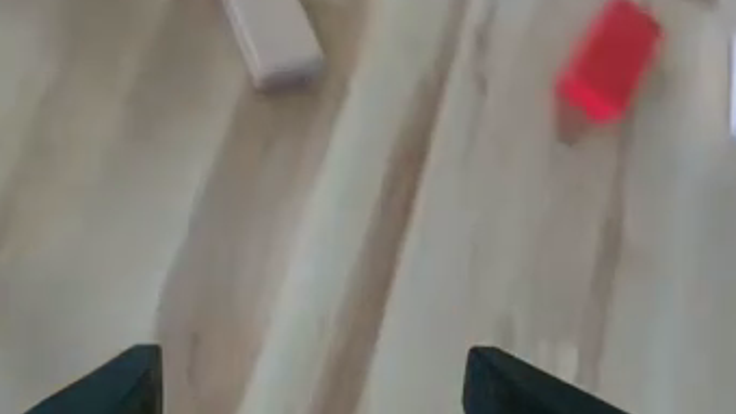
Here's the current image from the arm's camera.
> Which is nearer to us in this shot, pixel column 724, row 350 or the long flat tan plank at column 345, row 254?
long flat tan plank at column 345, row 254
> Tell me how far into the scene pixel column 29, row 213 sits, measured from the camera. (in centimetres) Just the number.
25.5
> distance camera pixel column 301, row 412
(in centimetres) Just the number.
26.6
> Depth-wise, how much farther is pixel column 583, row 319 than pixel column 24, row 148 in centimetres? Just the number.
6.0
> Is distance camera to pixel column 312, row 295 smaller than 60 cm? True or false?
True.
